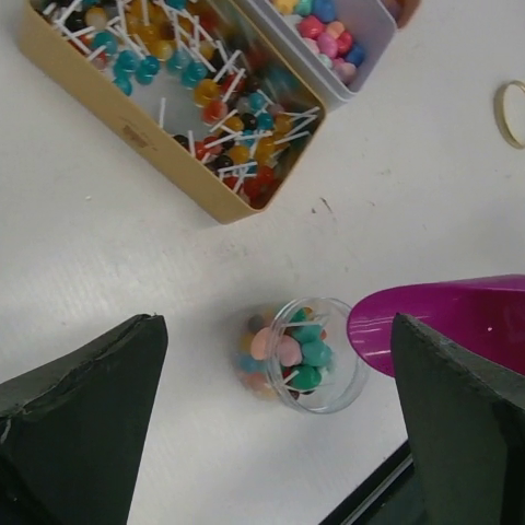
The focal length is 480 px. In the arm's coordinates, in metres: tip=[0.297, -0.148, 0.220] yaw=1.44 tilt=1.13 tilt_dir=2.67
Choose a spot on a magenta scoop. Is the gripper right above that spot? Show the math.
Magenta scoop: pixel (510, 316)
Where the gripper would land: (104, 332)
Error right in the picture ≈ 0.138 m
Error up in the picture ≈ 0.007 m
Picture right, in the arm's axes = (cos(yaw), sin(yaw)) = (cos(1.44), sin(1.44)) = (0.130, 0.991)
Picture up, in the arm's axes = (-sin(yaw), cos(yaw)) = (-0.991, 0.130)
Move = error right × picture right + error up × picture up = 0.138 × (0.130, 0.991) + 0.007 × (-0.991, 0.130) = (0.011, 0.138) m
Target = tip + move = (0.297, -0.148) + (0.011, 0.138) = (0.308, -0.010) m
Distance to move = √(0.011² + 0.138²) = 0.138 m
Lined up (within 0.02 m)? 0.138 ≥ 0.02, so no
